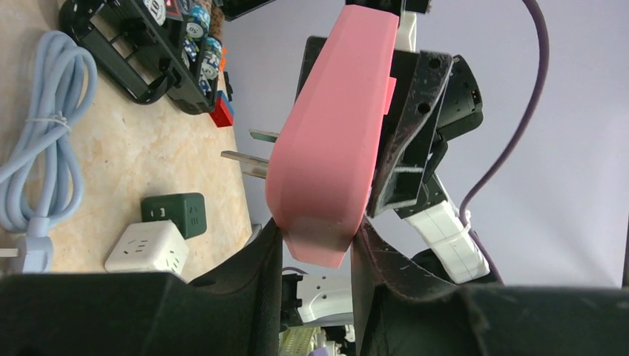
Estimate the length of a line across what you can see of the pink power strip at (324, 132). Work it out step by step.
True span: about 3.0 cm
Endpoints: (286, 123), (377, 145)
Span in pixels = sqrt((377 - 286)^2 + (145 - 123)^2) = 94 px
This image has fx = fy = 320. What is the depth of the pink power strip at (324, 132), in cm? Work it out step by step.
Depth = focal length * true span / span in pixels = 320 * 3.0 / 94 = 10.2 cm
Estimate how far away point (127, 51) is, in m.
0.361
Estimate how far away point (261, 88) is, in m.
0.778
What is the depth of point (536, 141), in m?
0.773
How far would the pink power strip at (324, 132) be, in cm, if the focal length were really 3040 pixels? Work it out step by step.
Depth = focal length * true span / span in pixels = 3040 * 3.0 / 94 = 97.0 cm
